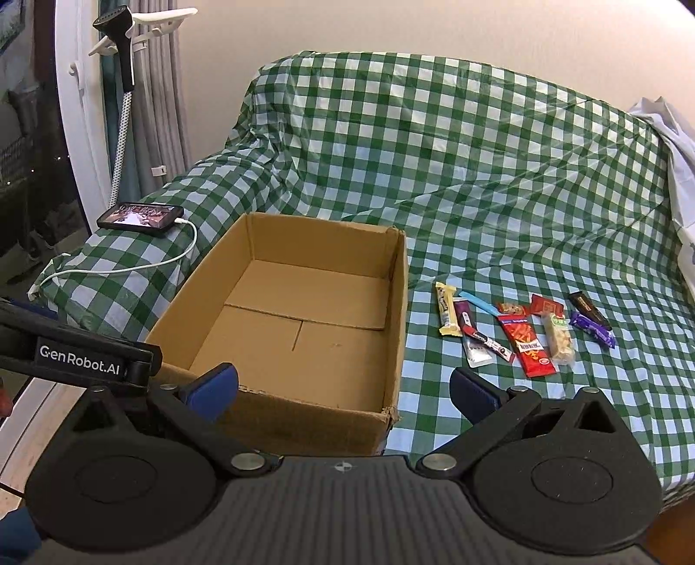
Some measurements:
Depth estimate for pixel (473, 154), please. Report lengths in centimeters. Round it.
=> 68 cm
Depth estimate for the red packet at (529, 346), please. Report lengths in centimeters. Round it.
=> 48 cm
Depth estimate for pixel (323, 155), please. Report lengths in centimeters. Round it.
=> 76 cm
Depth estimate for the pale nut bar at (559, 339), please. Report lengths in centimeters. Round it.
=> 47 cm
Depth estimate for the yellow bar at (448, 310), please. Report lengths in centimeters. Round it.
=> 54 cm
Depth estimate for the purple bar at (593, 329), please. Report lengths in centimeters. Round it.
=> 49 cm
